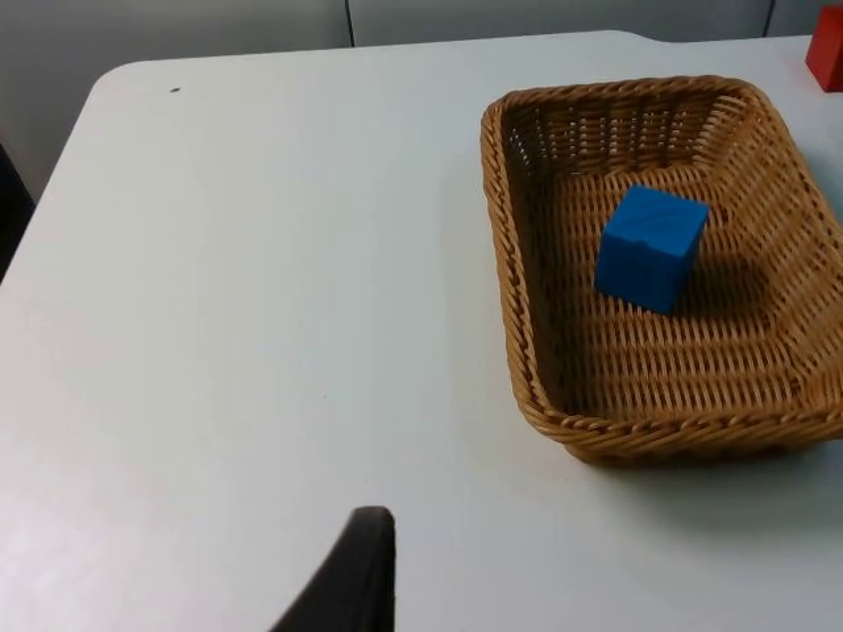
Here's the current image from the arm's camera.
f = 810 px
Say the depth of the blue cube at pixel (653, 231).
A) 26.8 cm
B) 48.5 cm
B)
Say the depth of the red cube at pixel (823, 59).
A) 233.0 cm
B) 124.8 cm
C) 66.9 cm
C)
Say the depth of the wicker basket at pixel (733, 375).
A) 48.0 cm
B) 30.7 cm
A)
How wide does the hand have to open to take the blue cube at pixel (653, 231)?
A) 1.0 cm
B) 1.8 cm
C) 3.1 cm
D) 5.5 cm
D)
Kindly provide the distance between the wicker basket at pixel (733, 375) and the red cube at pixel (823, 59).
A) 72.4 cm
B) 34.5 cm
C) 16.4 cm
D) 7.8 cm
B)
